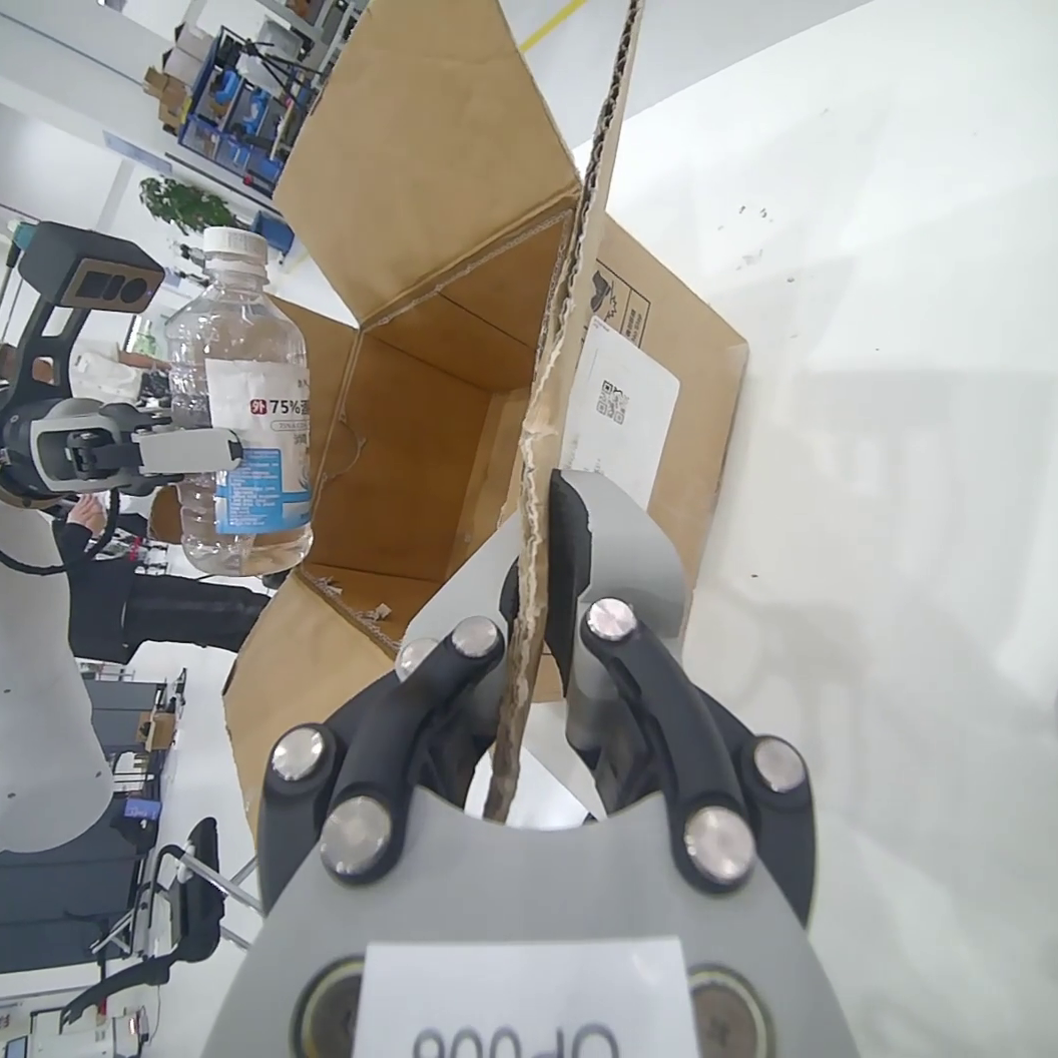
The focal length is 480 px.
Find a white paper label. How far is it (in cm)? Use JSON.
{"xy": [600, 997], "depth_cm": 4.6}
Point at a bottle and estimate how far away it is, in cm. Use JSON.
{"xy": [239, 373], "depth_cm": 24.5}
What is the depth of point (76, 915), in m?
3.091
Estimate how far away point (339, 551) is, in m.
0.453
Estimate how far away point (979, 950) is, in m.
0.168
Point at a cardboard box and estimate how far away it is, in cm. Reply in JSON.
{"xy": [431, 185], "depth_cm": 26.0}
